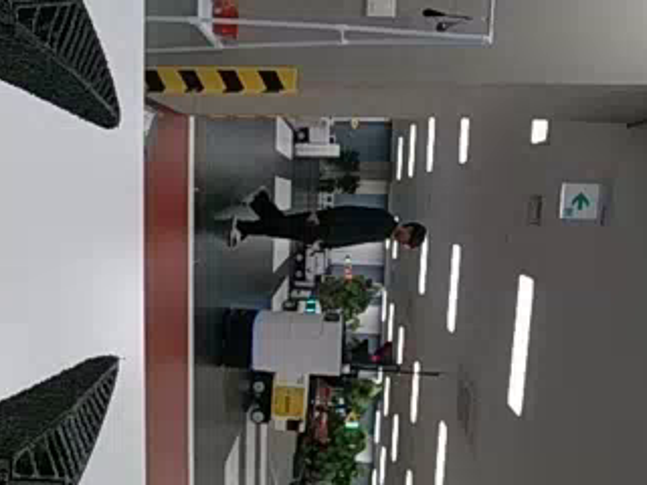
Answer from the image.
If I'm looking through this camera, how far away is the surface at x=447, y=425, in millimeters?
approximately 6473mm

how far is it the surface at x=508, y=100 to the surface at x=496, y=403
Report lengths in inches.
approximately 138in

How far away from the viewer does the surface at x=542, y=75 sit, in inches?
approximately 75in

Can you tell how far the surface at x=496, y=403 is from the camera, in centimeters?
approximately 463cm

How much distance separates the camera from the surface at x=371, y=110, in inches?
approximately 98in

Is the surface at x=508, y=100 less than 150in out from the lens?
yep

